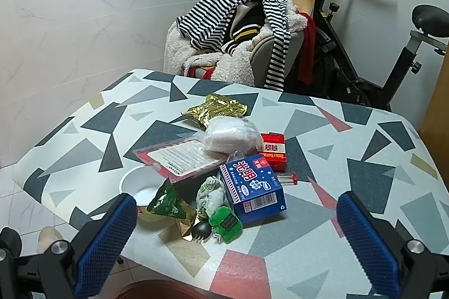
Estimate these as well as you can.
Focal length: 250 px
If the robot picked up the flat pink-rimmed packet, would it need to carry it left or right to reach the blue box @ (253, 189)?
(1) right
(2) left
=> 1
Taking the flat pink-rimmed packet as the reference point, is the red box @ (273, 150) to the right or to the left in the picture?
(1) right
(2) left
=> 1
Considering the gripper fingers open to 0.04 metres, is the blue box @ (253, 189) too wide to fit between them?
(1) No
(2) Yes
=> 2
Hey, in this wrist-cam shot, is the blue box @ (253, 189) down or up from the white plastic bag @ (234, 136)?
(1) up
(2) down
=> 2
